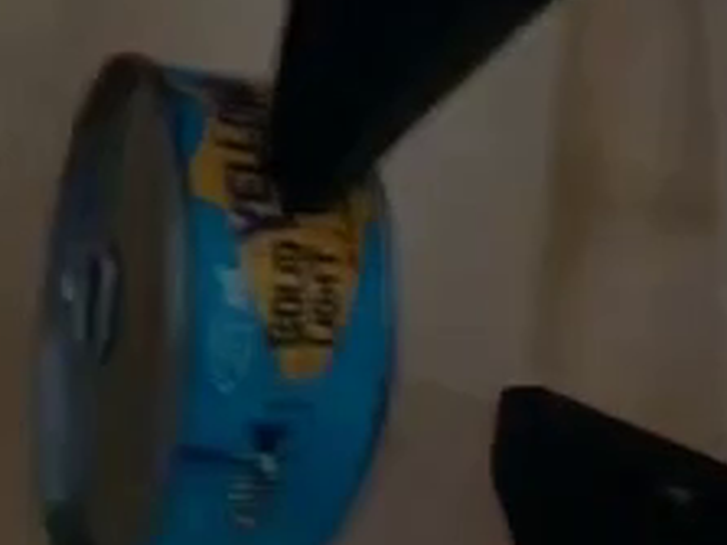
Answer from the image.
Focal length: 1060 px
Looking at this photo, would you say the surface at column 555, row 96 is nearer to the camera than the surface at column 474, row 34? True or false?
False

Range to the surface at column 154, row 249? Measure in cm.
Approximately 13.6 cm

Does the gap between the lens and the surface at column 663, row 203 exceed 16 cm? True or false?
True

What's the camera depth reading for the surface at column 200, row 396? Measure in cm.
Approximately 13.1 cm

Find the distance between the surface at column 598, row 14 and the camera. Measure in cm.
Approximately 33.6 cm

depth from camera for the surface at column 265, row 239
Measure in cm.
Approximately 13.4 cm

